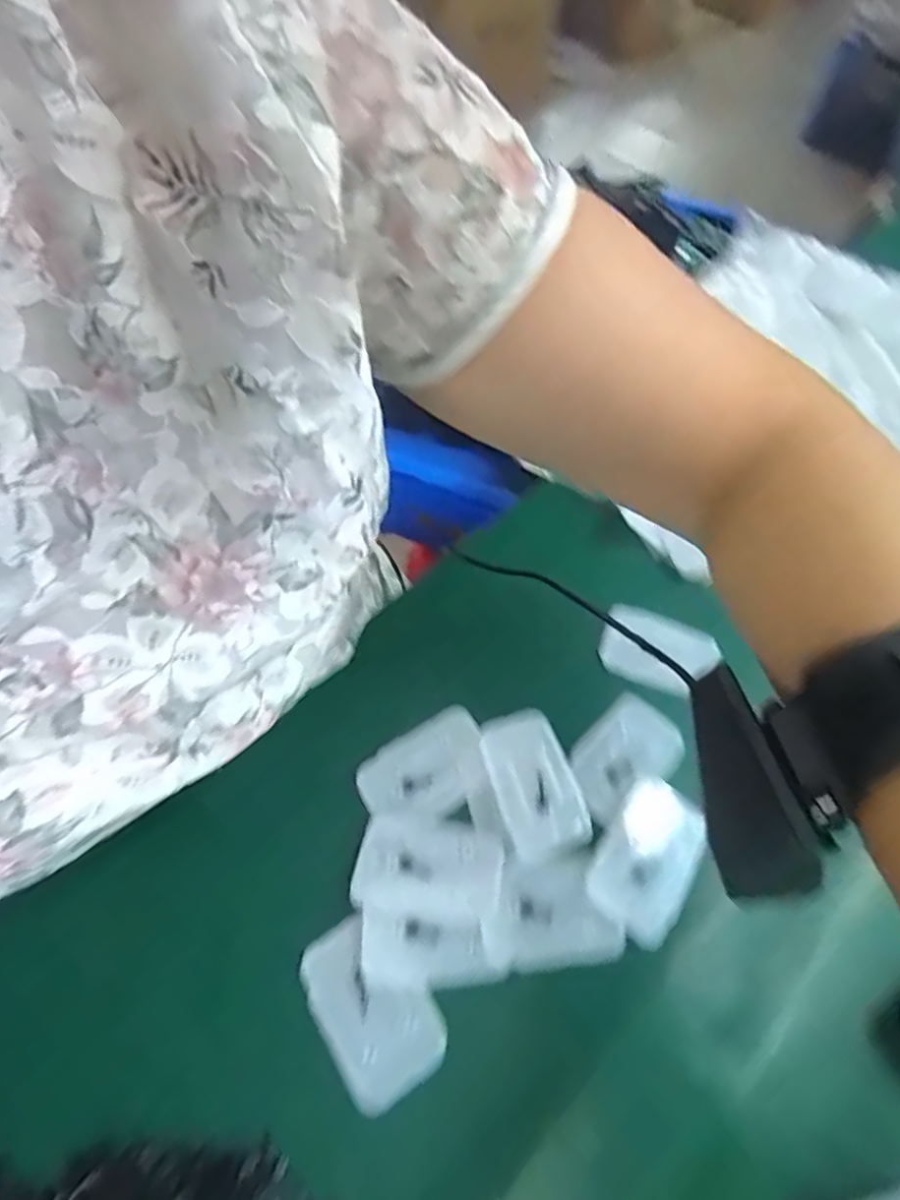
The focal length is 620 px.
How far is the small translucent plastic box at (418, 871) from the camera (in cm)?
30.6
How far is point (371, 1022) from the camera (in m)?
0.275
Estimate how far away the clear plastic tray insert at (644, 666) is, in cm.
38.3
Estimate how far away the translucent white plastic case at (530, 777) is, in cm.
33.1
